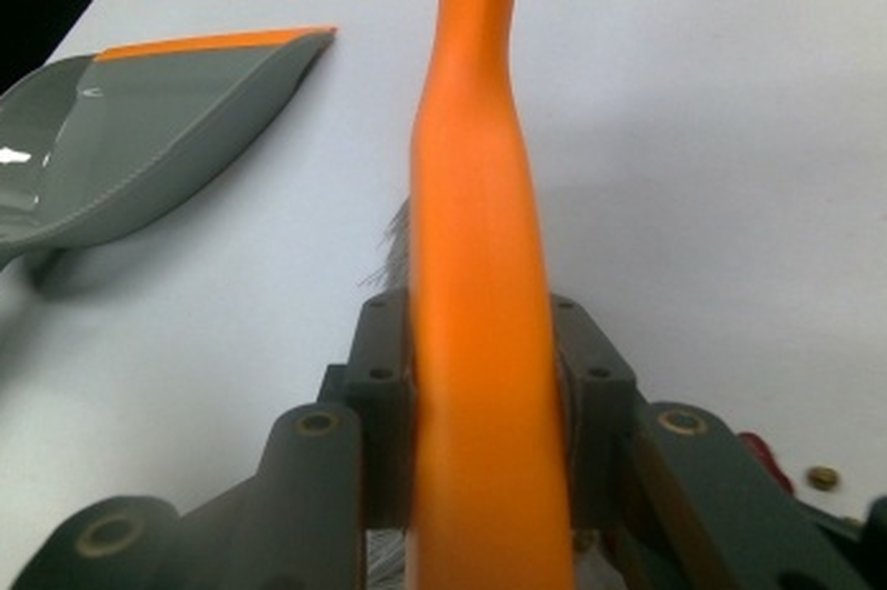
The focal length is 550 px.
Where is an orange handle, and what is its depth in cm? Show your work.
Pixel: (480, 229)
Edge pixels: (411, 304), (548, 303)
Size in the image = √((548 − 411)² + (304 − 303)²) = 137 px
True size ≈ 2.2 cm
Distance = focal length × true size / size in the image = 550 × 2.2 / 137 = 8.8 cm
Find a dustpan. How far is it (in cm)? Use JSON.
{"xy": [122, 140], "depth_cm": 27.4}
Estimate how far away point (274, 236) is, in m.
0.201
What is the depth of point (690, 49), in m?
0.167
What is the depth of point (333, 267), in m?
0.183
